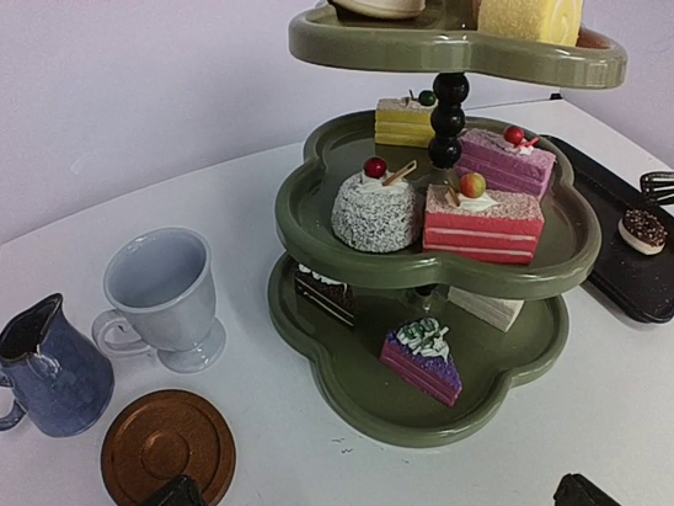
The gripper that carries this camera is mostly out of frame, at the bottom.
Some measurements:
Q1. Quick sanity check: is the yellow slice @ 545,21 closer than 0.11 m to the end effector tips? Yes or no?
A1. No.

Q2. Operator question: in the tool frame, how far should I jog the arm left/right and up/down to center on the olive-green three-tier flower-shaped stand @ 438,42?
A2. Right: 0.023 m, up: 0.114 m.

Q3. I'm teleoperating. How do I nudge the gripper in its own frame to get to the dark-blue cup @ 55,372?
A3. Left: 0.245 m, down: 0.074 m, forward: 0.132 m.

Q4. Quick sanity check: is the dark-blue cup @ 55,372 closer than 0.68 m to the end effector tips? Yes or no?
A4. Yes.

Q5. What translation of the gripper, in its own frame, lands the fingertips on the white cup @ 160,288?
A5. Left: 0.187 m, down: 0.050 m, forward: 0.227 m.

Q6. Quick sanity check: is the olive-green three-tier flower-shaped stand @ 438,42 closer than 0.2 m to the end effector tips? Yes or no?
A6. Yes.

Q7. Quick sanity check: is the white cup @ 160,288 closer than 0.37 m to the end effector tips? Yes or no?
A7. Yes.

